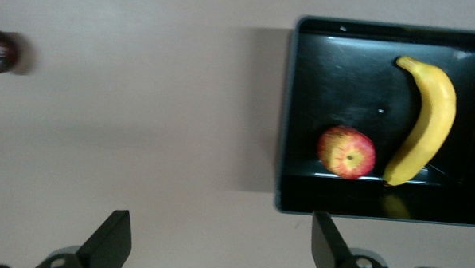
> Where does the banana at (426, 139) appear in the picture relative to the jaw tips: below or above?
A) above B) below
A)
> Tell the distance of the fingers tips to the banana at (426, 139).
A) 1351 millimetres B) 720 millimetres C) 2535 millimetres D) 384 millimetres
D)
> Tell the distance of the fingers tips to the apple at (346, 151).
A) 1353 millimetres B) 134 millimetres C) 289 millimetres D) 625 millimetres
C)
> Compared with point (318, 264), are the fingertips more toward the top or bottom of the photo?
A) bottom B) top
B)
